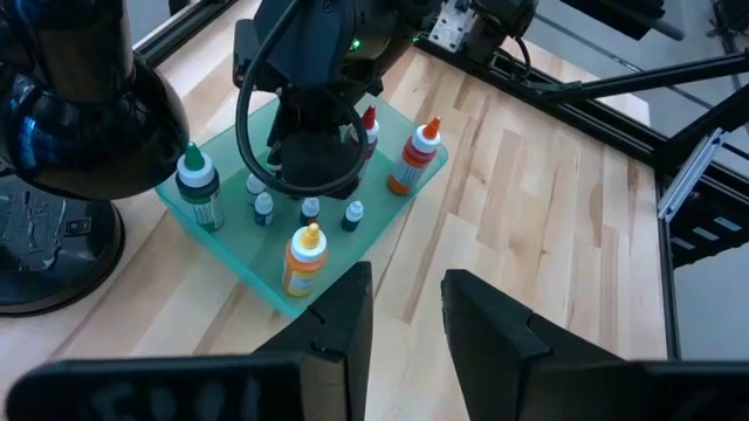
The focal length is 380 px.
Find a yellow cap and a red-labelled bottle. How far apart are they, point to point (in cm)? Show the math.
Yellow cap: pixel (310, 237), depth ≈ 29.4 cm
Red-labelled bottle: pixel (419, 150), depth ≈ 40.1 cm
Difference in the image plane ≈ 12.9 cm
Depth difference = 40.1 − 29.4 = 10.7 cm
Straight-line distance = √(difference in the image plane² + depth difference²) = √(12.9² + 10.7²) = 16.8 cm
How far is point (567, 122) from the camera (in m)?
0.63
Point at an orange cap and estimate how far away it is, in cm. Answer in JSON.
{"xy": [433, 128], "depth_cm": 38.5}
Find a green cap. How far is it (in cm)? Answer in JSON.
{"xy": [193, 157], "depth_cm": 30.0}
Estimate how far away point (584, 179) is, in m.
0.58
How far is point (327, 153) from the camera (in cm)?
30.2
